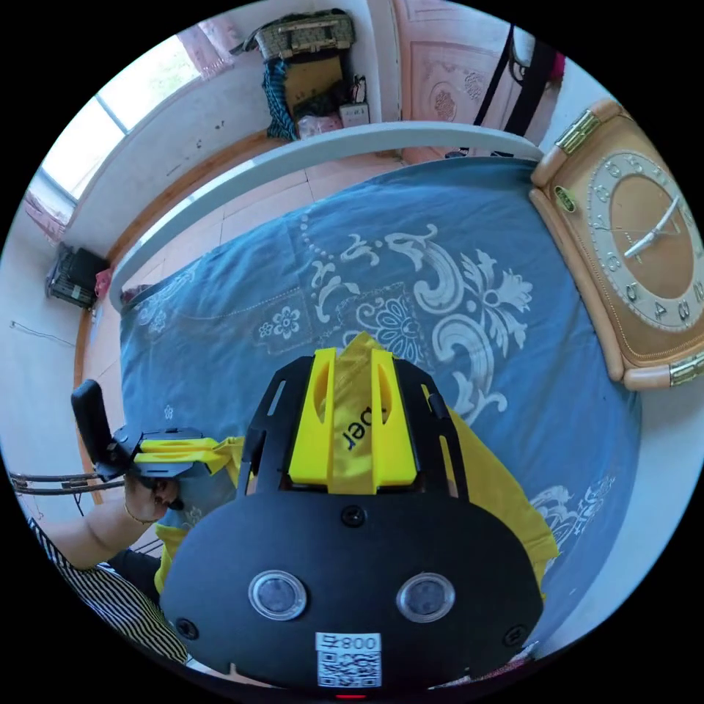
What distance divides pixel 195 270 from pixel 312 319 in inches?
12.65

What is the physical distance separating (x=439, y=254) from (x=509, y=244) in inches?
5.66

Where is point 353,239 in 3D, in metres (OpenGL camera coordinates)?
(-0.003, 0.196, -0.306)

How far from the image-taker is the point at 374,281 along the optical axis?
0.293 meters

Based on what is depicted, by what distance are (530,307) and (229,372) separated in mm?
501

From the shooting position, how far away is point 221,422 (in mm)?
293

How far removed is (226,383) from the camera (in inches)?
11.85

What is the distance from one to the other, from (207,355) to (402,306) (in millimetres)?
338

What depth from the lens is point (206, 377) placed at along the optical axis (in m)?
0.308

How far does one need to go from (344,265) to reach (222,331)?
0.235 m

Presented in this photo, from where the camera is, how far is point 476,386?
25.4 centimetres

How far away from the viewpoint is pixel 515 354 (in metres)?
0.250

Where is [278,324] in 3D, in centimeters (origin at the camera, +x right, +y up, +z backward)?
(-11.8, 5.3, -30.3)

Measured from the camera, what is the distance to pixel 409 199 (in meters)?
0.304

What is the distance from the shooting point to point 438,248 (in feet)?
0.937

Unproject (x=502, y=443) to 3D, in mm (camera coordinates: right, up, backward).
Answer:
(212, -121, -237)

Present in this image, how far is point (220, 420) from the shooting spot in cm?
29.4

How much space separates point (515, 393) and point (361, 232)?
0.348 m
